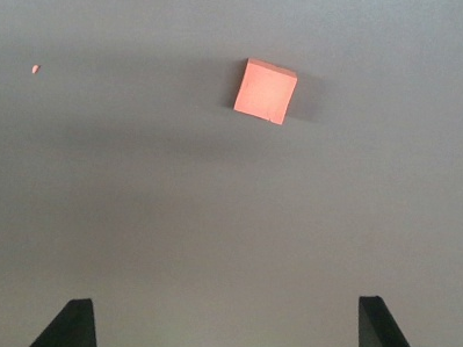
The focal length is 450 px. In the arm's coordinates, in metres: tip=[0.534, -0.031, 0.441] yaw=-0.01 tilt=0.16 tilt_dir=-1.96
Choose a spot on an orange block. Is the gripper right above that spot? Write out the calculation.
Orange block: pixel (268, 91)
Where the gripper would land: (264, 104)
Offset right in the image ≈ 0.005 m
Offset up in the image ≈ 0.016 m
Image right, in the arm's axes = (cos(yaw), sin(yaw)) = (cos(-0.01), sin(-0.01)) = (1.000, -0.010)
Image up, in the arm's axes = (-sin(yaw), cos(yaw)) = (0.010, 1.000)
Move = offset right × image right + offset up × image up = 0.005 × (1.000, -0.010) + 0.016 × (0.010, 1.000) = (0.005, 0.016) m
Target = tip + move = (0.534, -0.031) + (0.005, 0.016) = (0.539, -0.015) m
Distance to move = √(0.005² + 0.016²) = 0.017 m
Lined up (within 0.02 m)? 0.017 < 0.02, so yes
